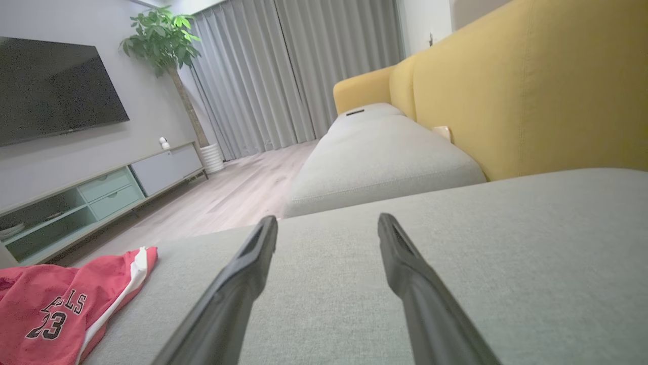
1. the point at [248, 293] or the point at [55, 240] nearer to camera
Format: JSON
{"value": "point at [248, 293]"}
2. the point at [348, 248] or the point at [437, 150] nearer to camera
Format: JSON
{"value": "point at [348, 248]"}
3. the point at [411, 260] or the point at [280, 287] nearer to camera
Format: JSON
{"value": "point at [411, 260]"}
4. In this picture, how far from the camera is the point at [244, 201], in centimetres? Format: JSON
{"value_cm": 192.3}
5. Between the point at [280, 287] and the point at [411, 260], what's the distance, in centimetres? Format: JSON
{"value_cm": 24.2}
